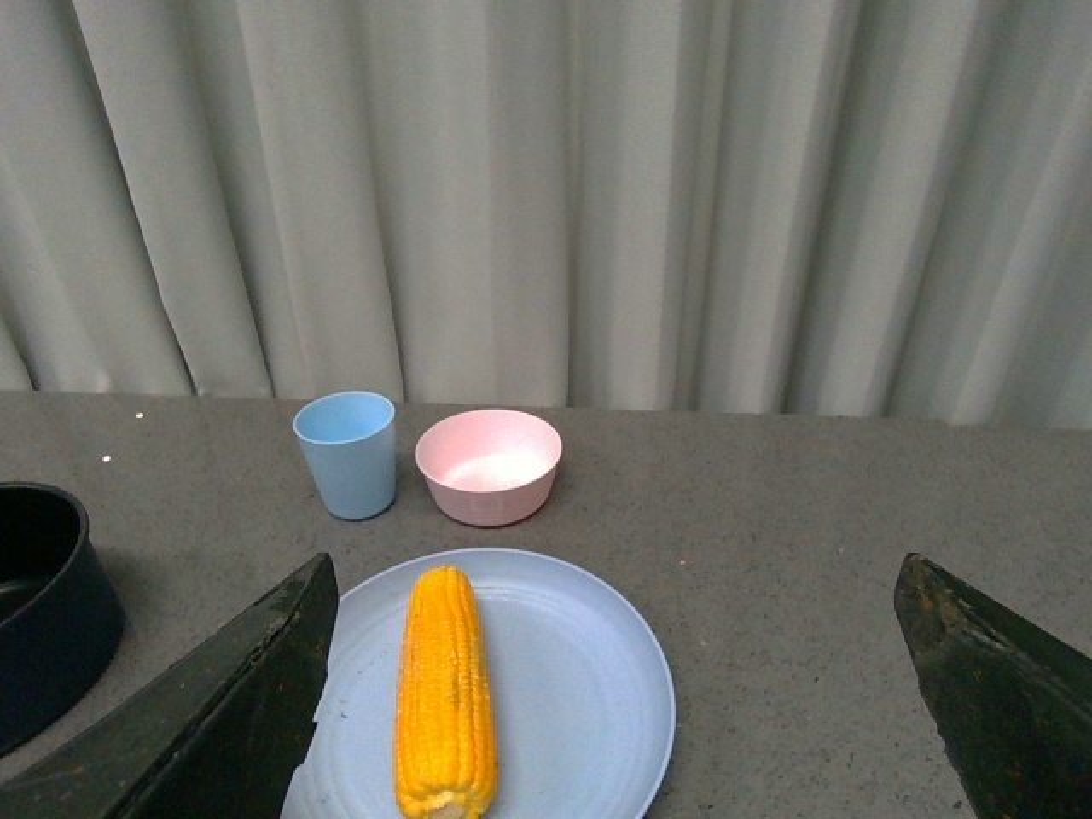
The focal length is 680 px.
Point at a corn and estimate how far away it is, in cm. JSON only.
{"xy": [446, 741], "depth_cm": 32.8}
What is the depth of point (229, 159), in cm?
61.2
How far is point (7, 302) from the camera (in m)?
0.71
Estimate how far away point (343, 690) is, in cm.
40.4
